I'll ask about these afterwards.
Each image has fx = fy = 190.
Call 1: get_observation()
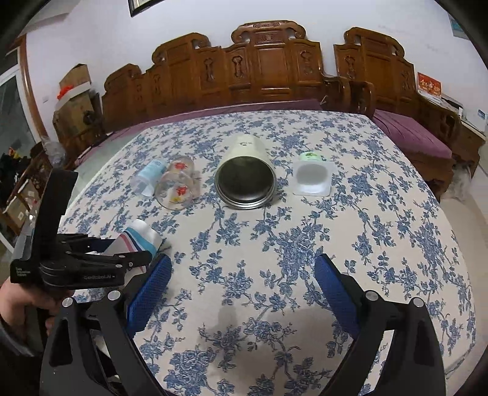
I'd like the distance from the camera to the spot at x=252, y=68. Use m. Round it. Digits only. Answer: 1.06
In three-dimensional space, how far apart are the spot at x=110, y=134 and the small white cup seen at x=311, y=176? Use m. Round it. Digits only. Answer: 1.97
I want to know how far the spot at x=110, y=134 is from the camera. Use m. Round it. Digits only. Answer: 1.45
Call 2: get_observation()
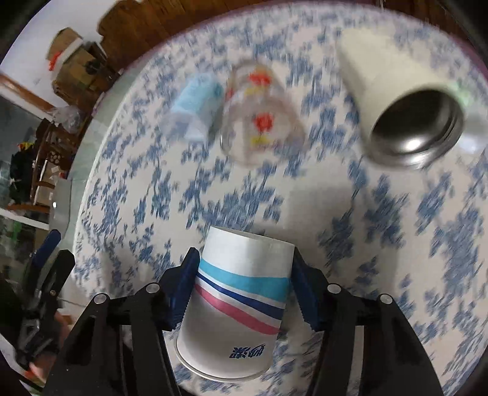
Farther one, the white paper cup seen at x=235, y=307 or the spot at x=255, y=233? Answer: spot at x=255, y=233
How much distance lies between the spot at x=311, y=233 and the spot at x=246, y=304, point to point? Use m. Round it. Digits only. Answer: 0.08
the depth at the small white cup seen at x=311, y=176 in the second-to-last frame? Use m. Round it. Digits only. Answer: 0.28
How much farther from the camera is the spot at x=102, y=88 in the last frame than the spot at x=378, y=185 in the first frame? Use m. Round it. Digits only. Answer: 0.79
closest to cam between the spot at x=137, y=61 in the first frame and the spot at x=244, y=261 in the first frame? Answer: spot at x=244, y=261 in the first frame
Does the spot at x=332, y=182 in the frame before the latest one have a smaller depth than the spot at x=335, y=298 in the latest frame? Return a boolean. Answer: False
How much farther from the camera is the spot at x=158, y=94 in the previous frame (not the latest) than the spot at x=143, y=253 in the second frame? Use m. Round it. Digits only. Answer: 1.08
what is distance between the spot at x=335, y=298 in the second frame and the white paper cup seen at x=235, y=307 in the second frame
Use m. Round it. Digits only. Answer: 0.04
